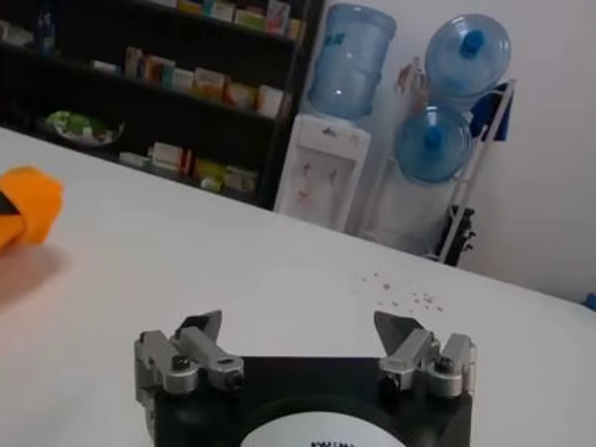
what's the real distance pixel (256,317) to pixel (387,202)
Give it in centimeters. -> 159.5 centimetres
Judging from the image, how far is pixel (89,164) from pixel (162,84)? Give it in centimeters. -> 125.9 centimetres
For this image, determine the depth of pixel (147,290). Give it in centimeters. -> 37.7 centimetres
Tell me how far into the scene pixel (561,182) sits, measured from the camera. Give it in centimeters. -> 178.6 centimetres
Work out how far pixel (561,182) is from pixel (516,397). Give it in centimeters. -> 173.7 centimetres
Out of pixel (162,84) and pixel (256,317), which is closer in? -> pixel (256,317)
please estimate depth for pixel (516,397)
Give it in centimeters. -> 37.3 centimetres
How far from the camera would you say pixel (387,202) is? Give it in centimeters. -> 189.9 centimetres
